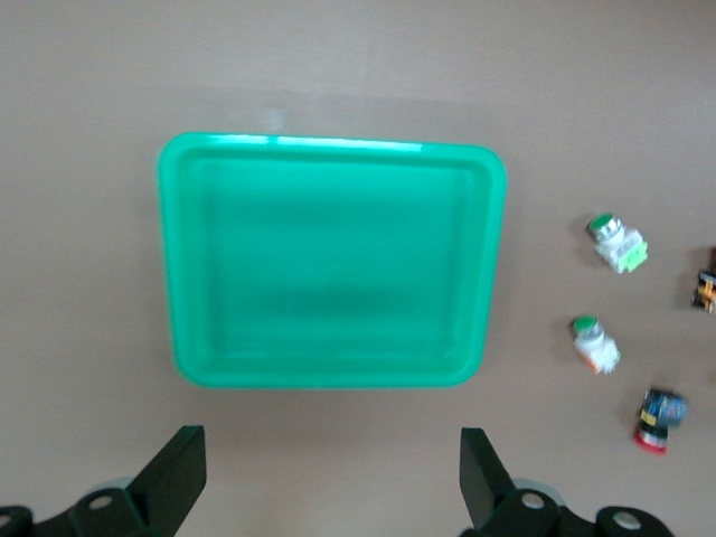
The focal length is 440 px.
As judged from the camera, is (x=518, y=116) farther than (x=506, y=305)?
No

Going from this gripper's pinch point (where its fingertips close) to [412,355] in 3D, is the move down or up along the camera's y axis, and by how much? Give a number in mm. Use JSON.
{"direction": "down", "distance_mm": 33}

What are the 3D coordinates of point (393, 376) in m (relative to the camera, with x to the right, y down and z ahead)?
(0.035, 0.114, 0.481)

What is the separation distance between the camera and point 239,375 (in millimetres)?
466

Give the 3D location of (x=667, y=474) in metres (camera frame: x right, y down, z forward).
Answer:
(0.424, 0.280, 0.597)

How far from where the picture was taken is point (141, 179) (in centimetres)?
42.2

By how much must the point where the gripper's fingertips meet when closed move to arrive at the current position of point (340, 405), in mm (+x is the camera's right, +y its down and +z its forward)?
(-15, 95, 352)

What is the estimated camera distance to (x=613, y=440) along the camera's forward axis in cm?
57.0

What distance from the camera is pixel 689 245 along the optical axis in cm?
49.9

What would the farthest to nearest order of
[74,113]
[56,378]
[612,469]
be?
[612,469]
[56,378]
[74,113]

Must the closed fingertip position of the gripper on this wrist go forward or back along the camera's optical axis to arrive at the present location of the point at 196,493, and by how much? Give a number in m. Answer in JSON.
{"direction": "back", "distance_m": 0.024}

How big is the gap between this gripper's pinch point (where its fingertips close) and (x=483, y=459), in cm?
6.0

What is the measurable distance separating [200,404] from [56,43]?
0.385 meters

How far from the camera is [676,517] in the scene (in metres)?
0.620

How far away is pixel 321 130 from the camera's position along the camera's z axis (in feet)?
1.392

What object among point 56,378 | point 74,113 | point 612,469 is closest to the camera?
point 74,113

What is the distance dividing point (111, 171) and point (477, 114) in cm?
36.4

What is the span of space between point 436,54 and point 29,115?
384 mm

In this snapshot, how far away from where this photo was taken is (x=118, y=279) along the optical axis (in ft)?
1.472

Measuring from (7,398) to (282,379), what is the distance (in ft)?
1.010

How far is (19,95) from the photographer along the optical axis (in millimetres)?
392

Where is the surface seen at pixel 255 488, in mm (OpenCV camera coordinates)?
(-133, 270, 541)

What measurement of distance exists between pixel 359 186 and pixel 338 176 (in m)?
0.024

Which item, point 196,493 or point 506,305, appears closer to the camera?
point 196,493

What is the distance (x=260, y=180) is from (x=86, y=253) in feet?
0.633

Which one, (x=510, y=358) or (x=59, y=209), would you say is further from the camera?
(x=510, y=358)

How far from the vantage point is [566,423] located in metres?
0.555
